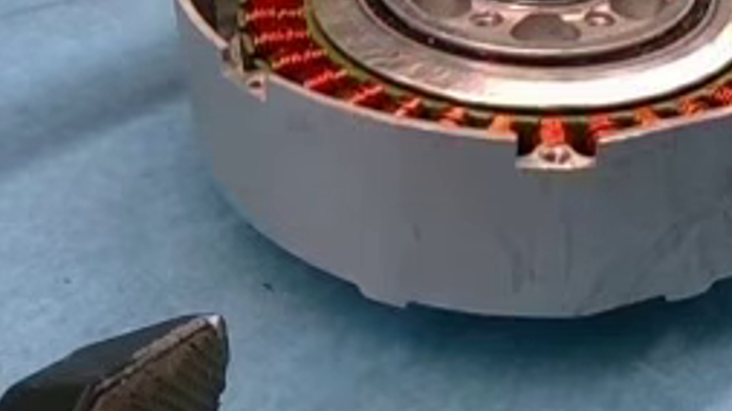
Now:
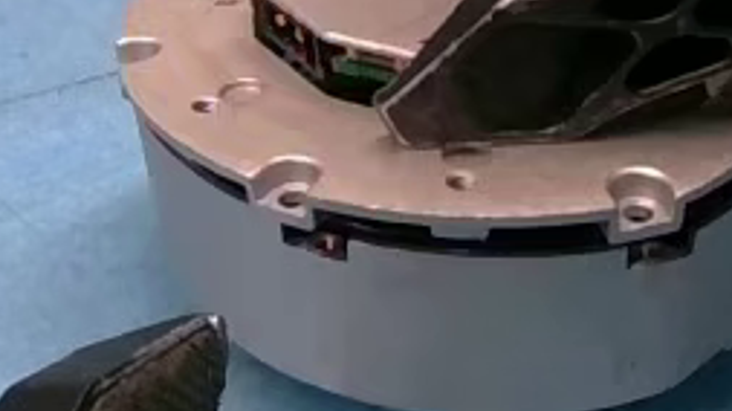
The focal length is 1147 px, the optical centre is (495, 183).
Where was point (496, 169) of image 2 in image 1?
moved
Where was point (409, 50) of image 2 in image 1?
moved
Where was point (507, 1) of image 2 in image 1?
moved
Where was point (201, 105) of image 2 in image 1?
moved
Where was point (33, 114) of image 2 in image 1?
[45, 24]
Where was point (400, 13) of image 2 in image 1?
moved
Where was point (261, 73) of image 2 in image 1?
moved
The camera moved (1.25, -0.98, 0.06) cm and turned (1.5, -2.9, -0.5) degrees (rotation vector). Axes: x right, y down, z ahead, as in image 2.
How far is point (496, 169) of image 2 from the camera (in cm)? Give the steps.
Same point in image 1: it moved, so can't triangulate
Estimated depth ≈ 11.1 cm
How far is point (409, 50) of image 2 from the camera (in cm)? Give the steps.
Same point in image 1: it moved, so can't triangulate
Estimated depth ≈ 11.6 cm
